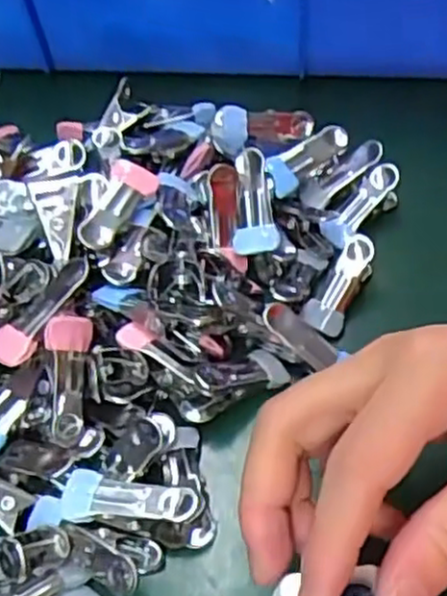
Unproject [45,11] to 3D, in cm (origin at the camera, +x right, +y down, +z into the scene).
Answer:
(-9.3, -15.3, 41.8)

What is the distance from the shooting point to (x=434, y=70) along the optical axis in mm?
435

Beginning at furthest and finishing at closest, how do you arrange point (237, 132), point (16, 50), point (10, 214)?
point (16, 50) → point (237, 132) → point (10, 214)

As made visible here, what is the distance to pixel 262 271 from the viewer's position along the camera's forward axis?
14.43 inches

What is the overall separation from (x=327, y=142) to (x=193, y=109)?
79mm

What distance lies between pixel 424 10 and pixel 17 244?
0.815 feet

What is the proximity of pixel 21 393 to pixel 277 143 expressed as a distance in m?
0.194

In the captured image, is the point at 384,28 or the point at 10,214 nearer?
the point at 10,214

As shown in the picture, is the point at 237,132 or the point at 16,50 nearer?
the point at 237,132

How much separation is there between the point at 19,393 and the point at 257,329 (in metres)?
0.104

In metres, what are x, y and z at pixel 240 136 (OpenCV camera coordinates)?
(0.012, -0.087, 0.400)

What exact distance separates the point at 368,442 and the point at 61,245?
0.178 metres

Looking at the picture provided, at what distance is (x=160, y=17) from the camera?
1.380 ft

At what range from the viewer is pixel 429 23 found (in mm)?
402

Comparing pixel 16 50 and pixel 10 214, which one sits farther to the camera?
pixel 16 50

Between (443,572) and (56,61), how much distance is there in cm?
37.1

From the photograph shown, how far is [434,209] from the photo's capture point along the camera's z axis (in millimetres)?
393

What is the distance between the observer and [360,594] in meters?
0.197

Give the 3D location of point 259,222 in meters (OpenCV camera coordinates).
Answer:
(0.019, -0.035, 0.348)

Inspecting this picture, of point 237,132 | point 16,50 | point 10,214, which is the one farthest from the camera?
point 16,50

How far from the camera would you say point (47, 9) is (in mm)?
417

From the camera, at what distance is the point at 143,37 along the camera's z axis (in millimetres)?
435

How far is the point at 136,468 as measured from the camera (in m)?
0.290
